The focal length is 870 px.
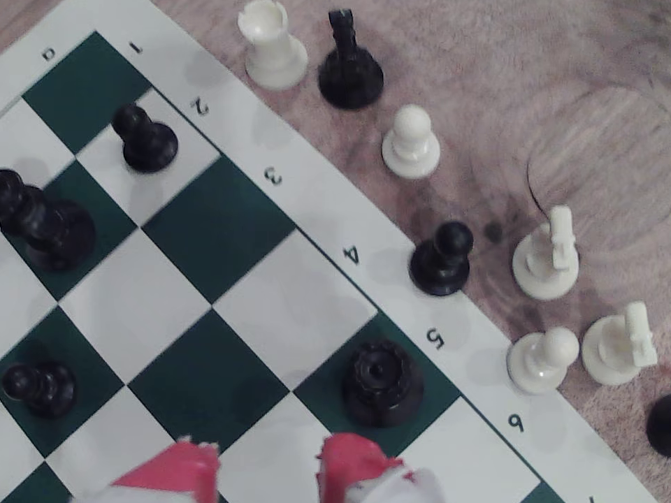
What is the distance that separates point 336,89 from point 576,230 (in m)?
0.091

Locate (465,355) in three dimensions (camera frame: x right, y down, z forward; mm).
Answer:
(40, 32, 261)

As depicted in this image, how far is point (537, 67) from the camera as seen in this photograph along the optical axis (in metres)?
0.287

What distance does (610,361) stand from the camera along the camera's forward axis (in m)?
0.243

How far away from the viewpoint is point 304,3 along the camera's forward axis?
0.301 m

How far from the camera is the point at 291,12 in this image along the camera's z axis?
0.300m

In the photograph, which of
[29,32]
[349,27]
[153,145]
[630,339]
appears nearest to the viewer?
[630,339]

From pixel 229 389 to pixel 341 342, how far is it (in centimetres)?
3.7

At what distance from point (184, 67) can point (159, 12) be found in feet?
0.090

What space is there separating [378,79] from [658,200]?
0.339 ft

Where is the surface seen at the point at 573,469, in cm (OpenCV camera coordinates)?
(7.5, 6.6, 24.8)

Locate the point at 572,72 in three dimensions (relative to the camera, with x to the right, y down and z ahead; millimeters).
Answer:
(84, -63, 286)

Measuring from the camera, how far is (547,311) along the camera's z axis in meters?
0.263

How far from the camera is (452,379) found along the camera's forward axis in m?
0.259

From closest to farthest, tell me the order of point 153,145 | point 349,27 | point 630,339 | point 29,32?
point 630,339 → point 349,27 → point 153,145 → point 29,32

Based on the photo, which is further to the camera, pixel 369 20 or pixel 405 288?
pixel 369 20

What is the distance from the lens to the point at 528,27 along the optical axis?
11.49 inches

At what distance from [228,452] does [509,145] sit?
0.135 metres

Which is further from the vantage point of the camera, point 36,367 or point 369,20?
point 369,20

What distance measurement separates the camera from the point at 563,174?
0.275 meters

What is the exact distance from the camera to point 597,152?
0.908ft

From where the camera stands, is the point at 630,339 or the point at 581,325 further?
the point at 581,325

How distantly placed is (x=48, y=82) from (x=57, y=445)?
0.133 m
